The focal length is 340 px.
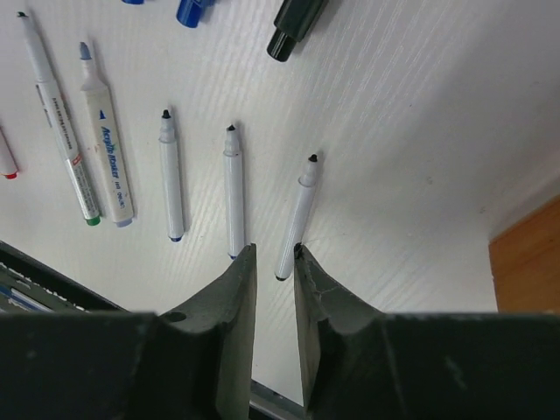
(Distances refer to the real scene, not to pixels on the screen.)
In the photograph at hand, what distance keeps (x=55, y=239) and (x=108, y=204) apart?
114mm

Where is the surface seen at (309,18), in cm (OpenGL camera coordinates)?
(1.0, 6.4, -11.3)

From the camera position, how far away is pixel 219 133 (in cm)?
16.5

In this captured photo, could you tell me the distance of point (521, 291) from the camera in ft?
0.388

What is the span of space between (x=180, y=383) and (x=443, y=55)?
12.4 centimetres

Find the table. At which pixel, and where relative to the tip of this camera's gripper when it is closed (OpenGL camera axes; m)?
[419,131], offset (0.056, 0.048, 0.017)

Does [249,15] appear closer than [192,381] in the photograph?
No

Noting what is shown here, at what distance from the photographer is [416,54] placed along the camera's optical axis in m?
0.118

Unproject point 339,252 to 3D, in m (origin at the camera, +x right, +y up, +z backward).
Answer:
(0.032, -0.022, -0.183)

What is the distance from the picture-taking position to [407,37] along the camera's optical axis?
116 millimetres

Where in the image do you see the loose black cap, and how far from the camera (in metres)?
(293, 26), 0.116 metres

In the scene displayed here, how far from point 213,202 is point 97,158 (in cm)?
6.8

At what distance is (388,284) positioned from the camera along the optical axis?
185 mm

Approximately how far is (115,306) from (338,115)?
0.285m

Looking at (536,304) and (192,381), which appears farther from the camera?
(536,304)

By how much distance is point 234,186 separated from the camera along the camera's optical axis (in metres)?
0.173

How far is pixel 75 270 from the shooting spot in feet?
1.002

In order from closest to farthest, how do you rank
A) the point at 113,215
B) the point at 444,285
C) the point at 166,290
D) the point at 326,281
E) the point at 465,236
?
the point at 326,281 < the point at 465,236 < the point at 444,285 < the point at 113,215 < the point at 166,290

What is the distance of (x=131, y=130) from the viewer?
184 mm
